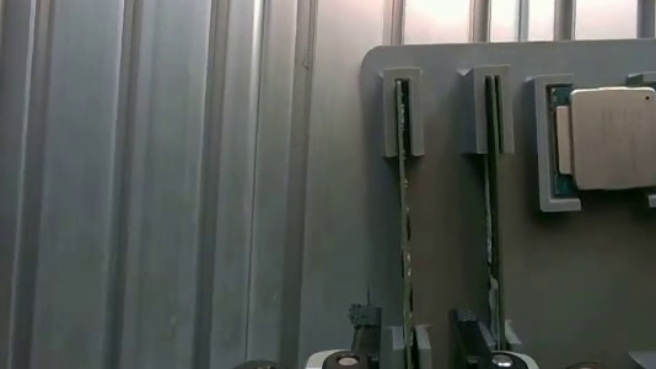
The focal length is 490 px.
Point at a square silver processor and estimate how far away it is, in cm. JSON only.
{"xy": [616, 133], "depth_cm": 20.3}
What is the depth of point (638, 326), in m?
0.215
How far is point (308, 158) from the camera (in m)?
0.219
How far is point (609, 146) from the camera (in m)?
0.203
